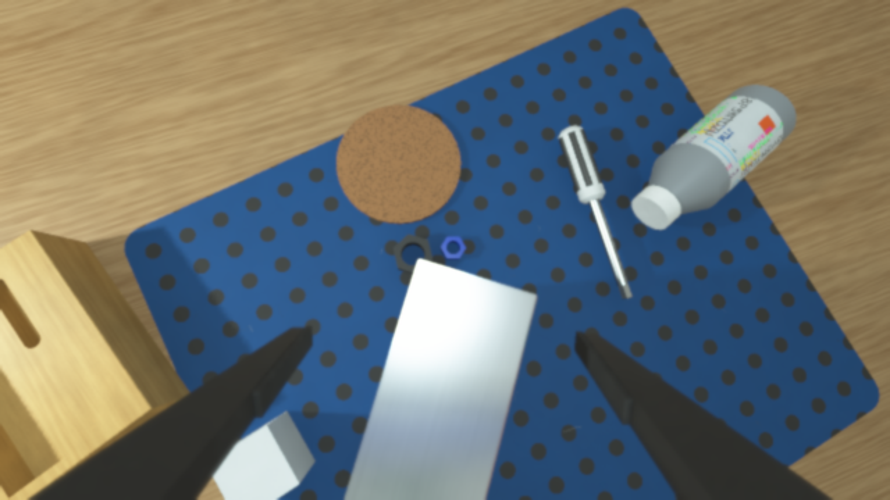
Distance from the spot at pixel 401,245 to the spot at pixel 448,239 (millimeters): 35
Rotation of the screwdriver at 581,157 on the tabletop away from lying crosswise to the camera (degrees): 74
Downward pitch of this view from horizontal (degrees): 80
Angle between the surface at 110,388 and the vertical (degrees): 90
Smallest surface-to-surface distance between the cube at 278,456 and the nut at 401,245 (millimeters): 124
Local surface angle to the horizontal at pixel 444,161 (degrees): 0
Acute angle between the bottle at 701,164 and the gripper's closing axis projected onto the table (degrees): 42
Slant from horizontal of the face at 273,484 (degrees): 0
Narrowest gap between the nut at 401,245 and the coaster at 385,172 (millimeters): 11
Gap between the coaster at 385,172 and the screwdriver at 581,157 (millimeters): 77
